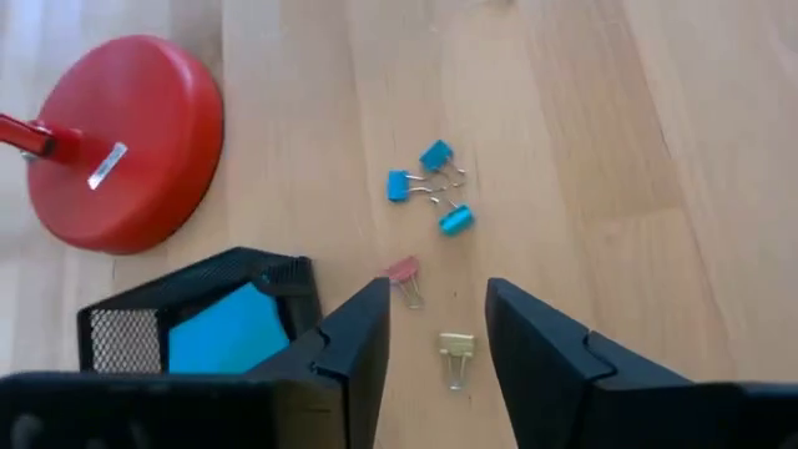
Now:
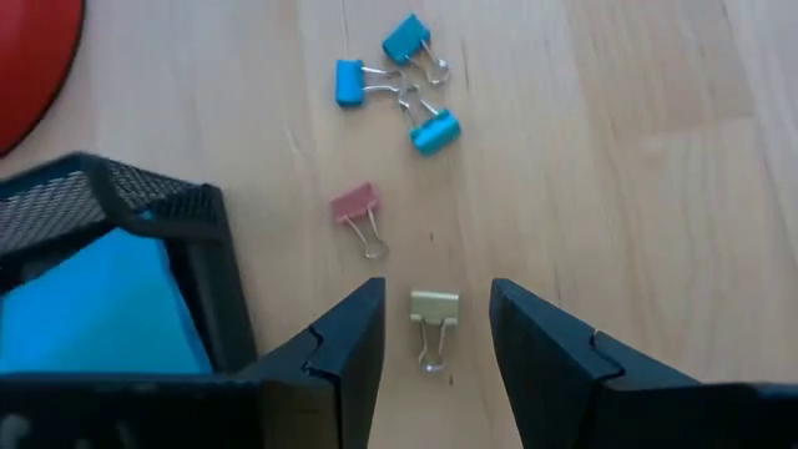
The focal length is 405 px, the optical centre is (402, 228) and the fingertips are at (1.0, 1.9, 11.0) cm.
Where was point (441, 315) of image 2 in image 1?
[461, 349]
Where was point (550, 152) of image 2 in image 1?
[538, 234]
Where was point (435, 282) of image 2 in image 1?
[457, 327]
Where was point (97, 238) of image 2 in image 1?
[232, 291]
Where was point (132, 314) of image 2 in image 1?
[254, 345]
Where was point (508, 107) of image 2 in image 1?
[507, 202]
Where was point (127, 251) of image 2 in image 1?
[251, 300]
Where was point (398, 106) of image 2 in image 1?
[431, 201]
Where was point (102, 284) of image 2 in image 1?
[236, 323]
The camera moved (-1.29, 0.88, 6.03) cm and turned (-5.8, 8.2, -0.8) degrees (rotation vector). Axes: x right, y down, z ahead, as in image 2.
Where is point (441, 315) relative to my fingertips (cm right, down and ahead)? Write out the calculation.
Match in image 1: (461, 349)
Lens distortion: small
Corrected for the turn = (461, 349) rotated by (5.8, -8.2, 0.8) degrees = (401, 305)
Disparity in x = 401 − 441 = -40 px
Pixels from centre = 401 − 402 = -1 px
Depth = (focal length × move right − pixels from centre × move ahead) ÷ disparity = (405 × (-1.29) − (-1) × 6.03) ÷ (-40) = (-522.45 − (-6.03)) ÷ (-40) = -516.42 ÷ (-40) = 12.9 cm
Right of the camera = (x − centre x) × depth ÷ focal length = (441 − 402) × 12.9 ÷ 405 = 1.2 cm
Down from the camera = (y − centre y) × depth ÷ focal length = (315 − 228) × 12.9 ÷ 405 = 2.8 cm
Offset = (right, down, depth) − fingertips = (1.2, 2.8, 12.9) − (1.0, 1.9, 11.0) = (0.2, 0.9, 1.9) cm
If I closed now, would that point be between the fingertips? no
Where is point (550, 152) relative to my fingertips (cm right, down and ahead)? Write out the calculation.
Match in image 1: (538, 234)
Lens distortion: small
Corrected for the turn = (538, 234) rotated by (5.8, -8.2, 0.8) degrees = (477, 195)
Disparity in x = 477 − 550 = -73 px
Pixels from centre = 477 − 402 = 75 px
Depth = (focal length × move right − pixels from centre × move ahead) ÷ disparity = (405 × (-1.29) − 75 × 6.03) ÷ (-73) = (-522.45 − 452.25) ÷ (-73) = -974.7 ÷ (-73) = 13.4 cm
Right of the camera = (x − centre x) × depth ÷ focal length = (550 − 402) × 13.4 ÷ 405 = 4.9 cm
Down from the camera = (y − centre y) × depth ÷ focal length = (152 − 228) × 13.4 ÷ 405 = -2.5 cm
Offset = (right, down, depth) − fingertips = (4.9, -2.5, 13.4) − (1.0, 1.9, 11.0) = (3.9, -4.4, 2.4) cm
If I closed now, would that point be between the fingertips? no
